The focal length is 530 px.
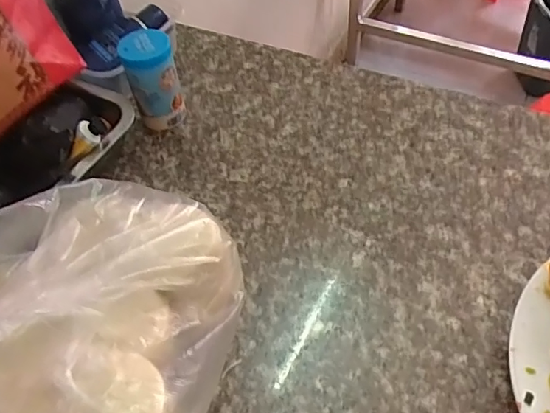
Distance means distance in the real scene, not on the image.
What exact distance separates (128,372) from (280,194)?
225mm

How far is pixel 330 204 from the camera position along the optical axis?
1.551ft

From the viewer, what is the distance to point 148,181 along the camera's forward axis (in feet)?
1.67

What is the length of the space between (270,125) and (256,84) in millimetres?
69

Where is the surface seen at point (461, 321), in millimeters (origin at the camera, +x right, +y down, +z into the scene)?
(140, 87, 396)

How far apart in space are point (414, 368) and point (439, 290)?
0.07 meters

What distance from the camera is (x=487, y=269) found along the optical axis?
422 millimetres

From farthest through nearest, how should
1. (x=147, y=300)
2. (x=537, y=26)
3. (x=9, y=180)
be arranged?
(x=537, y=26), (x=9, y=180), (x=147, y=300)

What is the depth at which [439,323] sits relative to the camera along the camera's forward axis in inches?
15.61

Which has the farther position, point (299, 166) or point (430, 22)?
point (430, 22)

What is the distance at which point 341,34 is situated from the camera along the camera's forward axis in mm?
1621

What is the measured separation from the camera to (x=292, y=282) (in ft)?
1.40

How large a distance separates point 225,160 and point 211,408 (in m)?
0.24

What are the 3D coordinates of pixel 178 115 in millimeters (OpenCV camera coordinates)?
(-101, -95, 550)

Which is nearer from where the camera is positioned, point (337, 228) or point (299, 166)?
point (337, 228)

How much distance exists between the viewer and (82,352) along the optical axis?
12.13 inches

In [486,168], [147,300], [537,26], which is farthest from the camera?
[537,26]

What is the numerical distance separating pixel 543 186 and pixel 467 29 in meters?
1.63

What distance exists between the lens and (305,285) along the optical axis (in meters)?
0.42

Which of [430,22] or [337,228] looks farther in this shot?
[430,22]

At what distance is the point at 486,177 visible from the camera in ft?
1.57

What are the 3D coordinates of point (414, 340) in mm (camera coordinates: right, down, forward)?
(103, 99, 389)

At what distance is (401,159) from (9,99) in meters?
0.35
